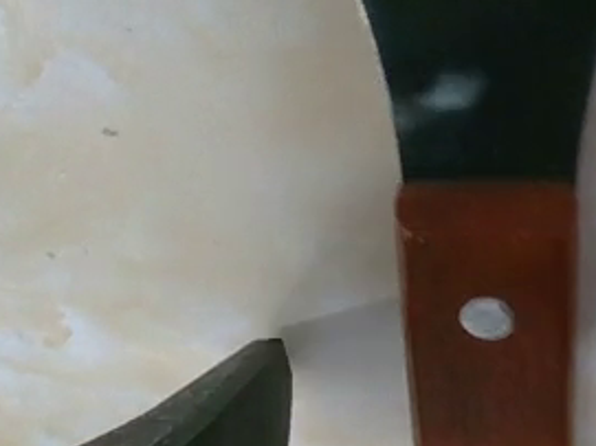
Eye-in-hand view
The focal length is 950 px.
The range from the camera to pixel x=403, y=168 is 128 mm.
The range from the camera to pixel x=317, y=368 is 159 mm.
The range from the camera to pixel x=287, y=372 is 147 mm.
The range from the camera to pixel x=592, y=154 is 122 mm.
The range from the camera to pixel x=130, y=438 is 108 mm.
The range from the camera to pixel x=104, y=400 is 174 mm.
